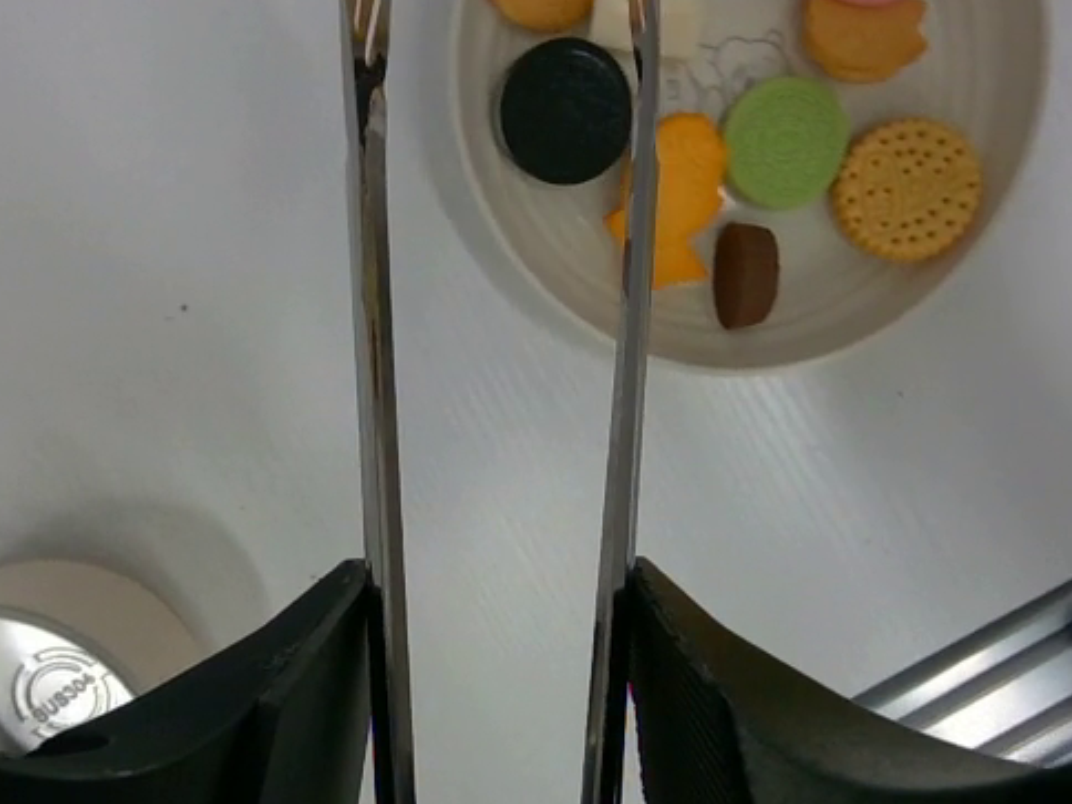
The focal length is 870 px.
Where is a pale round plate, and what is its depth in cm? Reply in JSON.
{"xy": [977, 80], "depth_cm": 29.8}
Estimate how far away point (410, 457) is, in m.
0.326
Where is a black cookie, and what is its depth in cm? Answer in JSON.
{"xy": [563, 102], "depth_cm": 28.4}
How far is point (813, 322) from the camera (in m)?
0.310
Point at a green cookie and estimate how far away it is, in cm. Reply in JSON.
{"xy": [785, 134], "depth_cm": 29.6}
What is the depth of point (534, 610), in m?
0.341
